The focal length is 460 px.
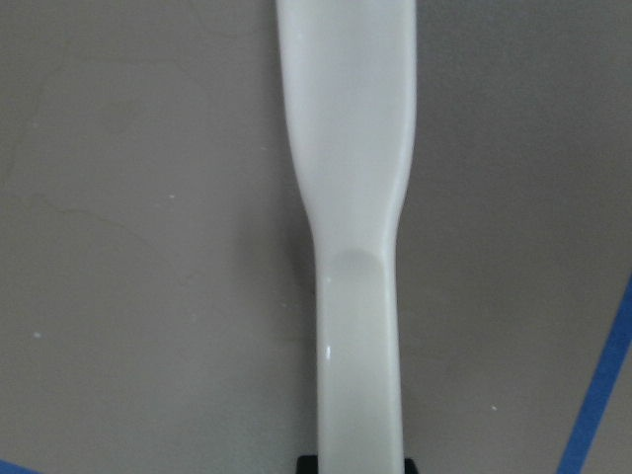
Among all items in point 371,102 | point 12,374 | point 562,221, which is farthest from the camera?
point 12,374

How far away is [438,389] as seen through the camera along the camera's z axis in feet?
0.684

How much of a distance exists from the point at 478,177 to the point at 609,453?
0.139 meters

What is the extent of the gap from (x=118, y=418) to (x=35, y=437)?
1.89 inches

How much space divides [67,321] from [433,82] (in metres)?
0.203

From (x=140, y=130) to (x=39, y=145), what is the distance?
50mm

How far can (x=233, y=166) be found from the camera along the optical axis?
0.204 m

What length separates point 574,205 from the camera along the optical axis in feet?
0.631

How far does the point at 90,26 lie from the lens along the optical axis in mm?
202

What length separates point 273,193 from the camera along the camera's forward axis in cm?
20.4

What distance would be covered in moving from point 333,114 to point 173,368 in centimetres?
14.2

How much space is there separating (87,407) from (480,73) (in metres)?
0.241

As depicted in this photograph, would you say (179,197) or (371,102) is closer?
(371,102)

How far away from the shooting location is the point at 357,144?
16.8cm

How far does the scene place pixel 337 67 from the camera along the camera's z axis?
0.171m

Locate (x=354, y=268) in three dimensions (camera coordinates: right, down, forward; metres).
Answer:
(0.013, 0.012, 0.164)

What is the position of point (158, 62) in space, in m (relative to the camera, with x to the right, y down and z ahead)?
(-0.070, -0.076, 0.202)

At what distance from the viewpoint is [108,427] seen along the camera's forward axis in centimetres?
22.7

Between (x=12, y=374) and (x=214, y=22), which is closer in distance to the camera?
(x=214, y=22)

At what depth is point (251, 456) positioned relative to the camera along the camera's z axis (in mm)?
222

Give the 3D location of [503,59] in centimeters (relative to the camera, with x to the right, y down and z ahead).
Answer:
(7.6, -7.2, 18.7)

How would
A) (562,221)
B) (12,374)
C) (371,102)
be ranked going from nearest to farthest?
(371,102)
(562,221)
(12,374)

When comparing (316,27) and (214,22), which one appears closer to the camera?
(316,27)
